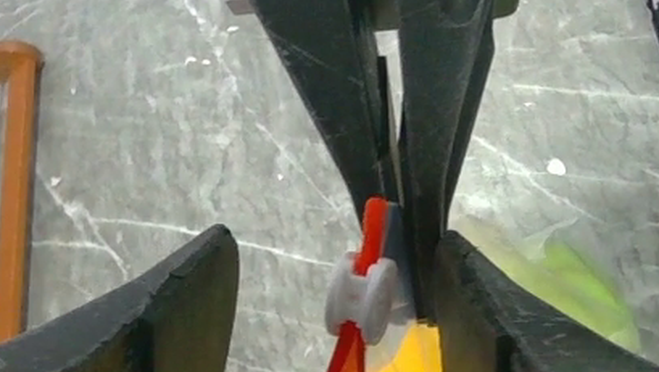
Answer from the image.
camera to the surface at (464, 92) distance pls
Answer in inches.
around 5.5 inches
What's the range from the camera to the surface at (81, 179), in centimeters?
around 54.9 centimeters
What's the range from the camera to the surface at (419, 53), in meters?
around 0.129 meters
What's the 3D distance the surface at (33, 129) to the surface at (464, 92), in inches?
around 20.2 inches
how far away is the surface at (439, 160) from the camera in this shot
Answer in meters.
around 0.141 meters
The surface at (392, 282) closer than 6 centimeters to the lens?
no
